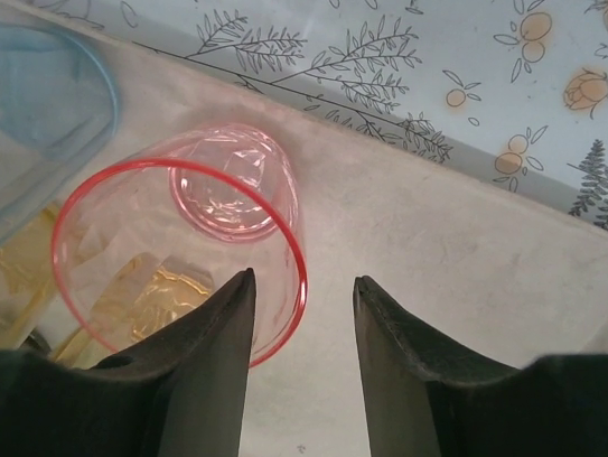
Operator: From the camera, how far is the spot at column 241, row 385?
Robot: Approximately 11.7 cm.
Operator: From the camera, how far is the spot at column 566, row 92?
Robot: Approximately 19.6 cm.
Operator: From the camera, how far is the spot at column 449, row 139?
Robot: Approximately 20.9 cm.
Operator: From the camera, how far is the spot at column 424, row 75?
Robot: Approximately 19.7 cm.
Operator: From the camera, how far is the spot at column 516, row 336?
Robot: Approximately 25.6 cm.
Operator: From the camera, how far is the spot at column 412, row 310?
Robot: Approximately 25.2 cm.
